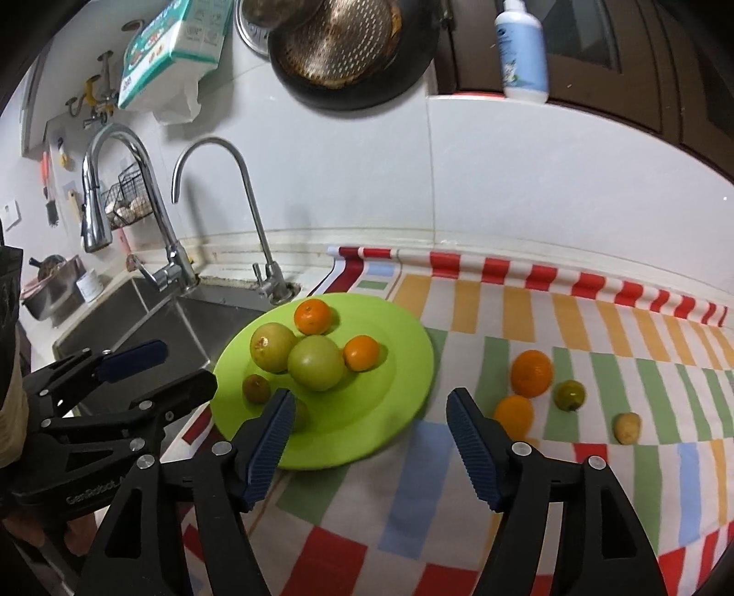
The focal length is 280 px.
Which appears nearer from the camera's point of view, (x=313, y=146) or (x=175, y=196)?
(x=175, y=196)

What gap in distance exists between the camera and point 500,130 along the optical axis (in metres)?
0.257

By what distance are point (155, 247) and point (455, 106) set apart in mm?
880

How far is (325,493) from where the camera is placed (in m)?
0.174

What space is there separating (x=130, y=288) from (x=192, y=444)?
0.718m

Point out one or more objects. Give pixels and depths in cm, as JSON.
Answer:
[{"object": "counter", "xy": [458, 495], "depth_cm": 16.2}]

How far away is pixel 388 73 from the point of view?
232 millimetres

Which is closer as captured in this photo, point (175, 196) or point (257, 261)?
point (175, 196)

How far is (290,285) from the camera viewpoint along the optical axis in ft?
1.444

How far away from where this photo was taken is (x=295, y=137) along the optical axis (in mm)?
350

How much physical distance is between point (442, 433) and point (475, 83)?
0.430 meters

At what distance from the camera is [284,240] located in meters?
0.468

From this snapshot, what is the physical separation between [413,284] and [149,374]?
0.419 meters

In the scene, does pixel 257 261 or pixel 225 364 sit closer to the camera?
pixel 225 364

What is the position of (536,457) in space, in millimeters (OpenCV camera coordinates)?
(50, 43, 67)

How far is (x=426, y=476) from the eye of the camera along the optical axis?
0.586ft

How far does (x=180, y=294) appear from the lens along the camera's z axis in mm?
510

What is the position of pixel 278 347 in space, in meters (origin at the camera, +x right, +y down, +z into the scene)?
(-0.086, 0.030, 0.252)
